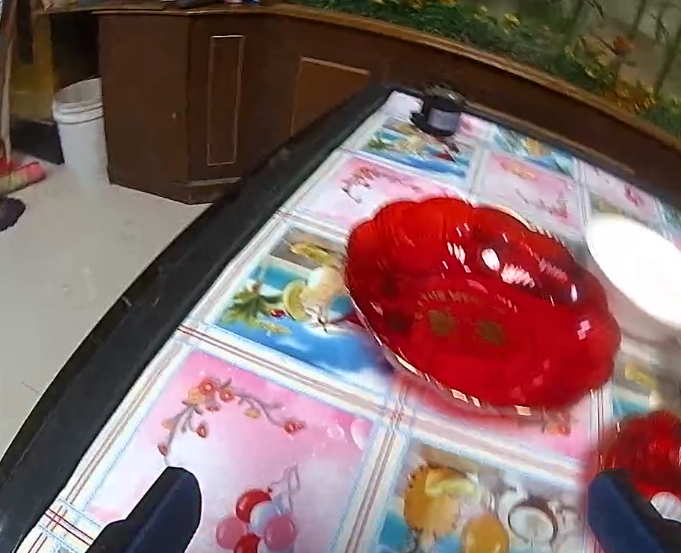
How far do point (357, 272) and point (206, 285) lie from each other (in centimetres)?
11.1

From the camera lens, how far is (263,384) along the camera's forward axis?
26.8 cm

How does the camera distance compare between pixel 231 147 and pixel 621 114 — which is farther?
pixel 231 147

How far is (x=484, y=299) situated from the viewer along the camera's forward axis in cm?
34.9

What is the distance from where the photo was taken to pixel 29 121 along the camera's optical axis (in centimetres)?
169.5

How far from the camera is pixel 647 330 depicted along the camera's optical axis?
325 mm

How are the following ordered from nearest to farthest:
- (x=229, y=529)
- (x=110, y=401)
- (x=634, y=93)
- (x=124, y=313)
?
(x=229, y=529) → (x=110, y=401) → (x=124, y=313) → (x=634, y=93)

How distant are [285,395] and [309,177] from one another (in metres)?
0.250

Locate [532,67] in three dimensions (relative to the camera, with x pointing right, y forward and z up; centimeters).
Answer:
(53.3, 115.6, 62.9)

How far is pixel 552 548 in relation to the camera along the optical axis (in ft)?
0.675

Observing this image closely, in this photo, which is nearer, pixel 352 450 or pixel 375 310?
pixel 352 450

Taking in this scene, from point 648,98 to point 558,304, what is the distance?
118.9cm

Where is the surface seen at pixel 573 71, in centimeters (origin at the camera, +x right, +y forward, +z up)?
(65.1, 112.0, 62.6)

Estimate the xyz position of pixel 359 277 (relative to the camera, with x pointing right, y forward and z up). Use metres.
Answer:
(0.012, 0.298, 0.000)

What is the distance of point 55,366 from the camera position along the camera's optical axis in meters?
1.062

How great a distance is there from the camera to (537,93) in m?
1.156

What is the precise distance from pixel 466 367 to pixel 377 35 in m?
1.198

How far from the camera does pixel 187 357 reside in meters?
0.275

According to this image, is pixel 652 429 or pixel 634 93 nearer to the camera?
pixel 652 429

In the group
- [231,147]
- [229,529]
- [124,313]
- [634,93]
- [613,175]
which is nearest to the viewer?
[229,529]

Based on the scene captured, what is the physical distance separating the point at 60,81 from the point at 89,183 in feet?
1.676

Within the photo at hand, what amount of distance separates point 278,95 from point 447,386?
1377 millimetres

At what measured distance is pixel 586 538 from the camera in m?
0.210
